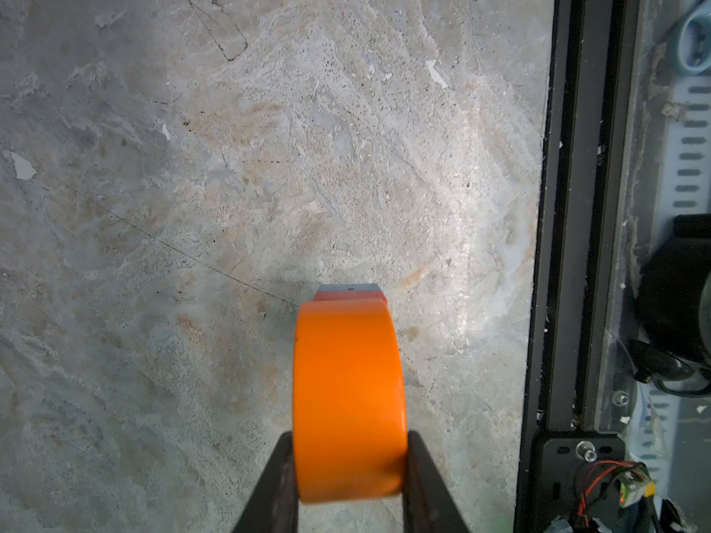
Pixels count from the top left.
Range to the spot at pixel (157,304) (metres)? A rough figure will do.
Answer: 0.24 m.
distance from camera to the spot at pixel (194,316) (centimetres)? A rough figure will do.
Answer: 24 cm.
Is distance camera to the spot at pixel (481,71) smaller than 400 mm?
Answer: Yes.
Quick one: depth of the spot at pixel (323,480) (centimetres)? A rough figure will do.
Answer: 8 cm.
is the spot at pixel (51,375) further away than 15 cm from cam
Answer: Yes.
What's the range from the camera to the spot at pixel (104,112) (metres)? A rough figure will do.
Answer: 0.22 m.
